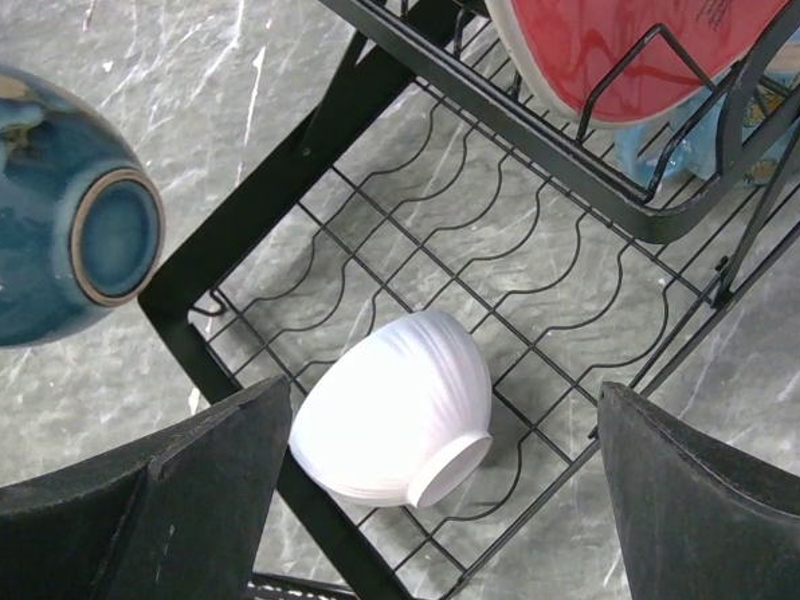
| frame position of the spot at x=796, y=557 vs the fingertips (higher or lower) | Lower |
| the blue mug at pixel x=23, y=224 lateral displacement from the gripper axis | Left by 16 cm |
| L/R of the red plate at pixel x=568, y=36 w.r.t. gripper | Right |
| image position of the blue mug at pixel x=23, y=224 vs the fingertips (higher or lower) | Higher |
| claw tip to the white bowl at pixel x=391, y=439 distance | 14 cm |
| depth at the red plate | 11 cm |
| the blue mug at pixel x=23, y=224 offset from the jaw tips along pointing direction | 8 cm |
